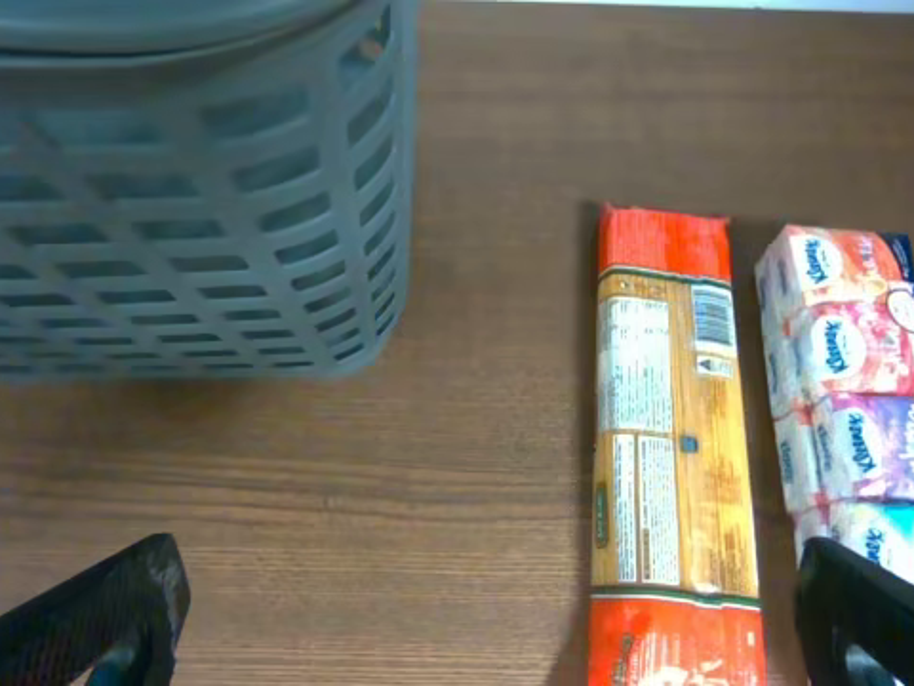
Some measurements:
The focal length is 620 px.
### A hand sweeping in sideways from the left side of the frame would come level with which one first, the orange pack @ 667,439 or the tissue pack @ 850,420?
the orange pack

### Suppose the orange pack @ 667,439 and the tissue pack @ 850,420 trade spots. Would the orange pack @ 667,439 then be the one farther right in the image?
yes

